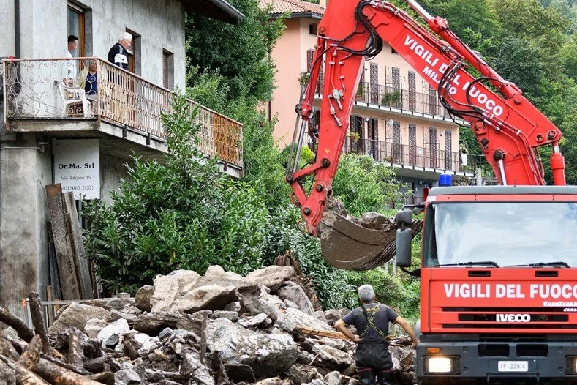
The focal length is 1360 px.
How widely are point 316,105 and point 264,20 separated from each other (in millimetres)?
22903

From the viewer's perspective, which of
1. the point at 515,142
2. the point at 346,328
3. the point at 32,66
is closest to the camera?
the point at 346,328

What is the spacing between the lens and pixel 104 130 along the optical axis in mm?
24934

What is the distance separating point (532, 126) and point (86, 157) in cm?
903

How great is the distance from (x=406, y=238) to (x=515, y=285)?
4.60ft

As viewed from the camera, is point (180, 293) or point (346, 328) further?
point (180, 293)

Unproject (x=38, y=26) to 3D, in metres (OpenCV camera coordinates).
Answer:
(-4.68, -3.10, 25.59)

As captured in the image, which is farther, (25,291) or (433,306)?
(25,291)

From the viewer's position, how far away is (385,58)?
75.2m

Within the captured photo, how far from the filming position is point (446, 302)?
1479cm

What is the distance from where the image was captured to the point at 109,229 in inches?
1009

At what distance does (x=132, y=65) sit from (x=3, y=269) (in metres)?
7.59

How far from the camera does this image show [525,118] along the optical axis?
2085 cm

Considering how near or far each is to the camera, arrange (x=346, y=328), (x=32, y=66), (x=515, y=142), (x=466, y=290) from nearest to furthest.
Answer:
(x=466, y=290)
(x=346, y=328)
(x=515, y=142)
(x=32, y=66)

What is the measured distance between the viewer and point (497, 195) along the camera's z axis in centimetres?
1515

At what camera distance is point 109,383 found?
1430 cm

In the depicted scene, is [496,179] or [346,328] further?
[496,179]

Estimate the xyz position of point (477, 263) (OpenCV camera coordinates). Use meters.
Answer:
(2.06, 0.77, 14.81)

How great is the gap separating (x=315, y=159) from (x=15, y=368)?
10.3 meters

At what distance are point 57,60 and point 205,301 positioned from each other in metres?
6.97

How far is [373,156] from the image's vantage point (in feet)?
241

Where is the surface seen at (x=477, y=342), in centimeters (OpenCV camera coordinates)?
(203, 161, 1465)

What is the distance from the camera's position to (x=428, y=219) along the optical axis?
15128mm
